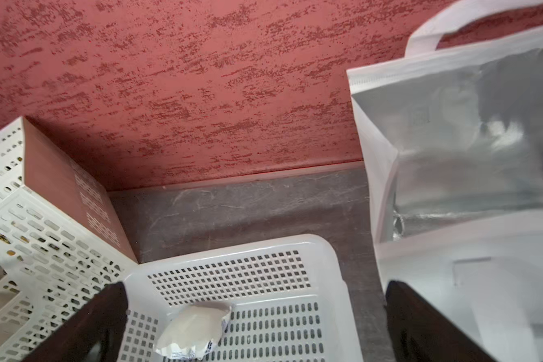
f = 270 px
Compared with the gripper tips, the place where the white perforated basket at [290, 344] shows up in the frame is lower.
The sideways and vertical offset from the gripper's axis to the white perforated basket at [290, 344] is 5 centimetres to the right and 32 centimetres down.
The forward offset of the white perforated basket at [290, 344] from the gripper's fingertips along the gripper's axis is 17 centimetres.
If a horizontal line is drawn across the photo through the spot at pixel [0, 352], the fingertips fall above it.
